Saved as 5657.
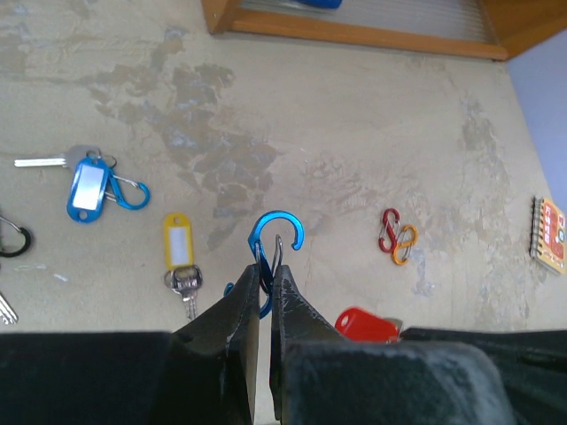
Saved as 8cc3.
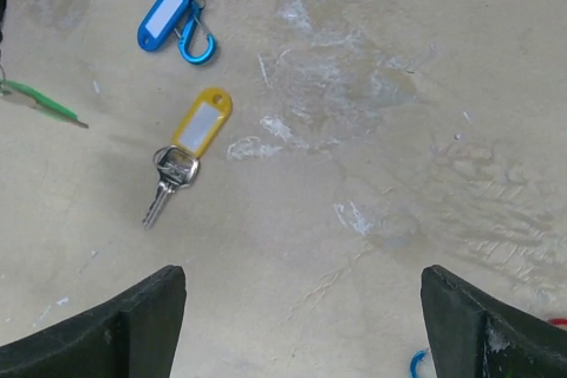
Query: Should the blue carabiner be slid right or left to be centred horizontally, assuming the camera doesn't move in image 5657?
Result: right
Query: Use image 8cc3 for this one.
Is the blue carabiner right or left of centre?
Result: left
